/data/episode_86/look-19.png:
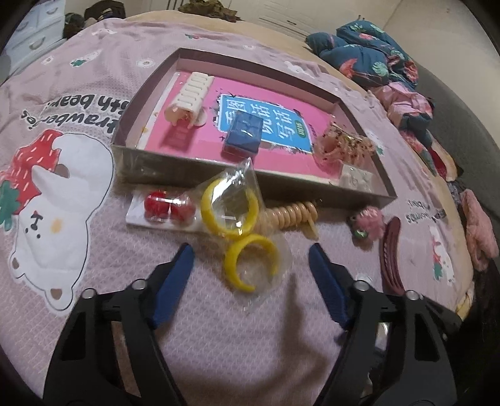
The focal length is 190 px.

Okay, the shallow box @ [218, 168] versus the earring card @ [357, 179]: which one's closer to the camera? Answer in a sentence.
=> The shallow box is nearer.
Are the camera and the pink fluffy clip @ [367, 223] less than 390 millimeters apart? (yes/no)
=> yes
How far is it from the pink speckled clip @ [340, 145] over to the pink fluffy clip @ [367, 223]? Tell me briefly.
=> 97 millimeters
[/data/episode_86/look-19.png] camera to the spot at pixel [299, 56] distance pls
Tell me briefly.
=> Around 633 millimeters.
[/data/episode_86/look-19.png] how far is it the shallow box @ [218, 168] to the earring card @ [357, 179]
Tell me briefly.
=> Best guess: 156 millimeters.
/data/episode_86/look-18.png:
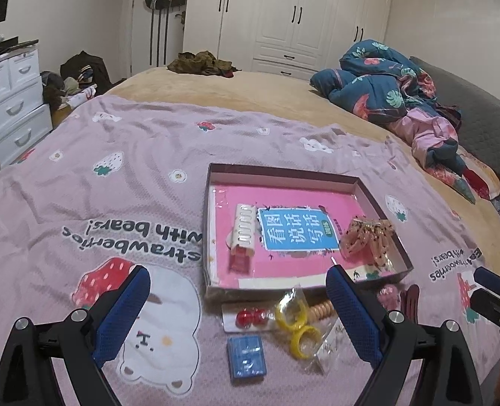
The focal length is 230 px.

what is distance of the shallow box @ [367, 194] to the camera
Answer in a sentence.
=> The camera is 409 millimeters from the shallow box @ [367, 194].
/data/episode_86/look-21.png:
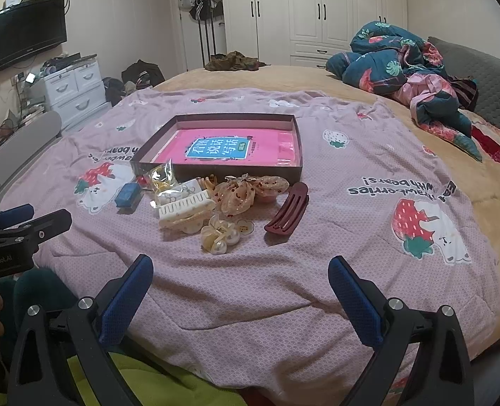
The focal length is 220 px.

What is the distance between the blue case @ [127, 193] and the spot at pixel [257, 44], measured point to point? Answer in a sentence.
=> The distance is about 2687 millimeters.
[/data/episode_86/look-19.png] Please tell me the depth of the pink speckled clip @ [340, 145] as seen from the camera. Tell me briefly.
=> 206 millimeters, roughly.
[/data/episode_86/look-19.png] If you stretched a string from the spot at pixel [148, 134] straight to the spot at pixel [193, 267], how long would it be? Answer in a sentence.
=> That's roughly 129 millimeters.
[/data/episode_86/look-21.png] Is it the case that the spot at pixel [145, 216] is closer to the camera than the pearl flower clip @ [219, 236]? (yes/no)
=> no
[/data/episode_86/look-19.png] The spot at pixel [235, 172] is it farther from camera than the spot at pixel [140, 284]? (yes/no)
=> yes
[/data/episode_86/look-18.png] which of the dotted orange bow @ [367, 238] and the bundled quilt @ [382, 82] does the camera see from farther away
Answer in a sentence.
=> The more distant is the bundled quilt.
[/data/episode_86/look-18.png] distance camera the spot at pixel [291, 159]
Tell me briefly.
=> Maybe 491 millimeters.
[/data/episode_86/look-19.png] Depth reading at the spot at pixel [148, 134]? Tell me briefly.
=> Depth: 157 millimeters.
